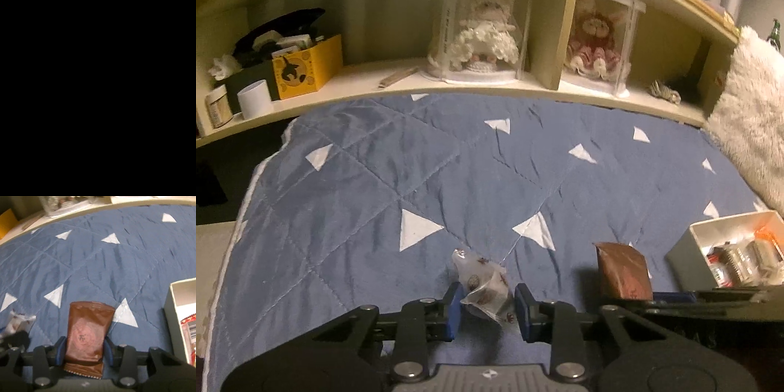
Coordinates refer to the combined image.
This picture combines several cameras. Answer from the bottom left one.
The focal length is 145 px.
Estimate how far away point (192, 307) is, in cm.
15.2
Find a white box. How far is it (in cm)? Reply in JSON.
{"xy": [170, 299], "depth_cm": 13.4}
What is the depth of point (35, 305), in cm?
21.8
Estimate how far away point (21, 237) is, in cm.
36.4
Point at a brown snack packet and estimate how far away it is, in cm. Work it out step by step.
Pixel: (85, 333)
Endpoints: (79, 375), (93, 301)
Apparent size = √((93 − 79)² + (375 − 301)²) = 75 px
Physical size ≈ 7.4 cm
Depth = focal length × physical size ÷ apparent size = 145 × 7.4 ÷ 75 = 14.3 cm
